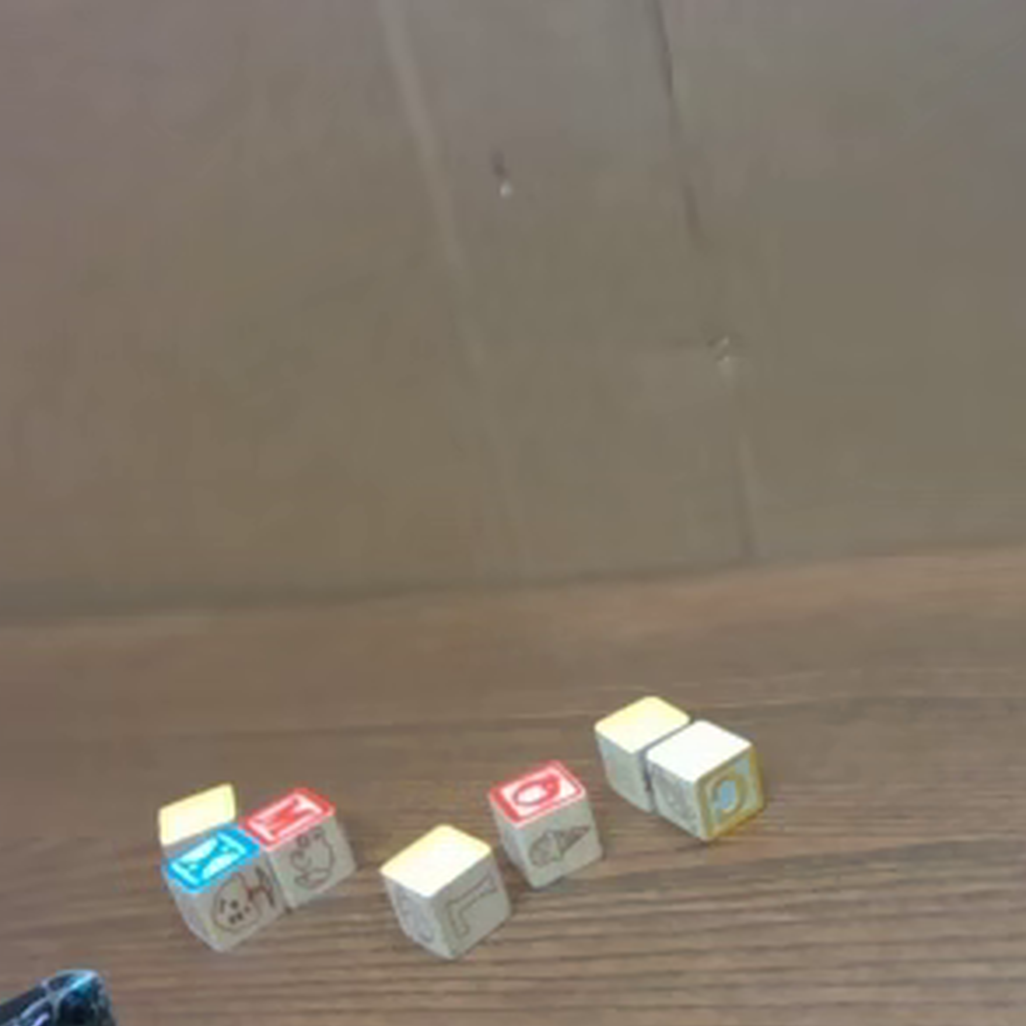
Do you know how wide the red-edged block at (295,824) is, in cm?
3.1 cm

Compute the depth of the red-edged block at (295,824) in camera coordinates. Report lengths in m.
0.442 m

